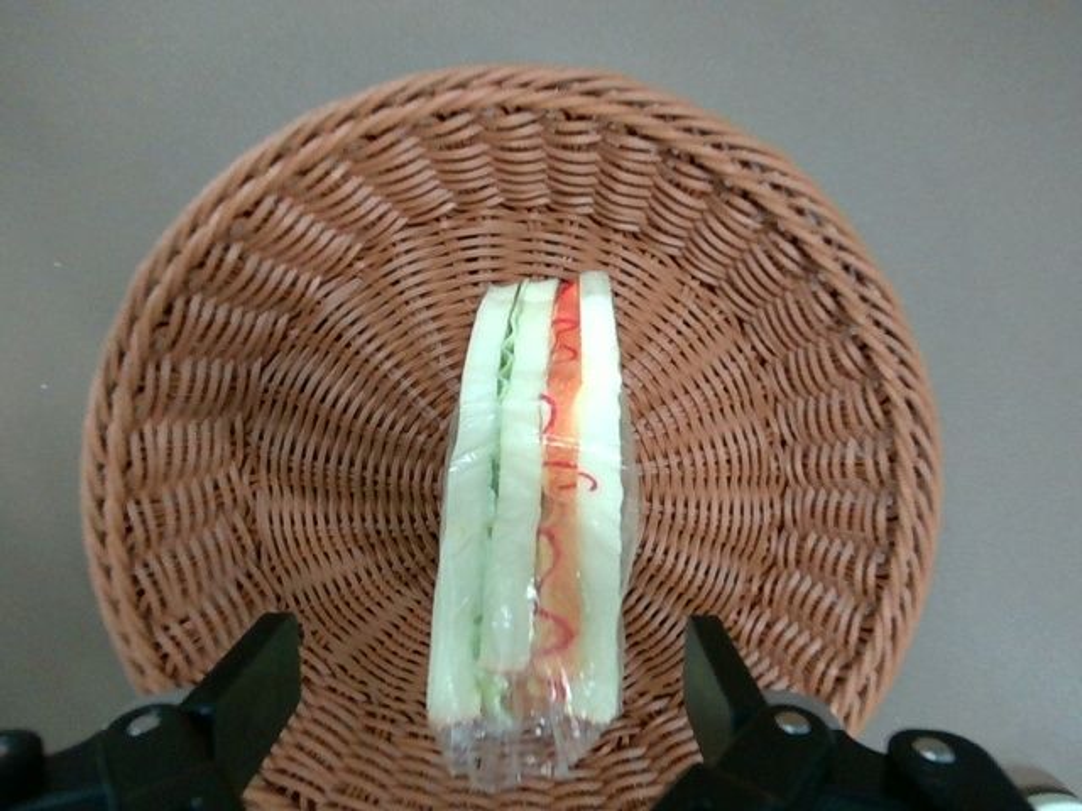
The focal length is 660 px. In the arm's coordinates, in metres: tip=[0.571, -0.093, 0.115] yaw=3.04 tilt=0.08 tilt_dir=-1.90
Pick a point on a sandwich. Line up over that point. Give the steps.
Sandwich: at (533, 533)
Where the gripper would land: (497, 624)
Gap right in the image: about 0.009 m
Gap up in the image: about 0.023 m
Image right, in the arm's axes = (cos(yaw), sin(yaw)) = (cos(3.04), sin(3.04)) = (-0.995, 0.101)
Image up, in the arm's axes = (-sin(yaw), cos(yaw)) = (-0.101, -0.995)
Move = gap right * image right + gap up * image up = 0.009 * (-0.995, 0.101) + 0.023 * (-0.101, -0.995) = (-0.011, -0.022) m
Goal = tip + move = (0.571, -0.093) + (-0.011, -0.022) = (0.560, -0.115) m
Distance to move = sqrt((-0.011)^2 + (-0.022)^2) = 0.025 m
Lined up already (within 0.02 m)? 0.025 >= 0.02, so no
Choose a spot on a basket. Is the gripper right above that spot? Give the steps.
Basket: at (254, 423)
Where the gripper would land: (497, 624)
Gap right in the image: about -0.103 m
Gap up in the image: about 0.041 m
Image right, in the arm's axes = (cos(yaw), sin(yaw)) = (cos(3.04), sin(3.04)) = (-0.995, 0.101)
Image up, in the arm's axes = (-sin(yaw), cos(yaw)) = (-0.101, -0.995)
Move = gap right * image right + gap up * image up = -0.103 * (-0.995, 0.101) + 0.041 * (-0.101, -0.995) = (0.098, -0.051) m
Goal = tip + move = (0.571, -0.093) + (0.098, -0.051) = (0.669, -0.144) m
Distance to move = sqrt(0.098^2 + (-0.051)^2) = 0.110 m
Lined up (within 0.02 m)? 0.110 >= 0.02, so no
